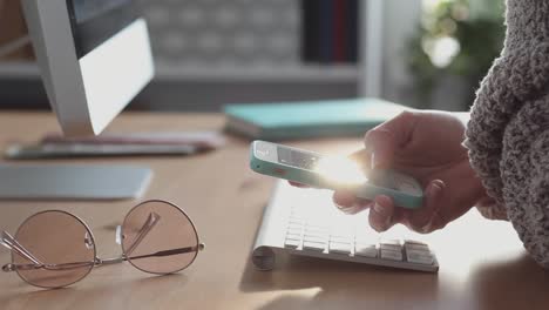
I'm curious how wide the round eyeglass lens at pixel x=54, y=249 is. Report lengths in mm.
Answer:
Looks like 52 millimeters.
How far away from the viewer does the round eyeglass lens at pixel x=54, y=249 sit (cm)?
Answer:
The depth is 90.8 centimeters.
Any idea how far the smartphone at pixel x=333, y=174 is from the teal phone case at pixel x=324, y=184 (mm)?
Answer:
About 13 millimeters.
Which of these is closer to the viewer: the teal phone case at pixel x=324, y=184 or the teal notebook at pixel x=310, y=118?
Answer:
That's the teal phone case.
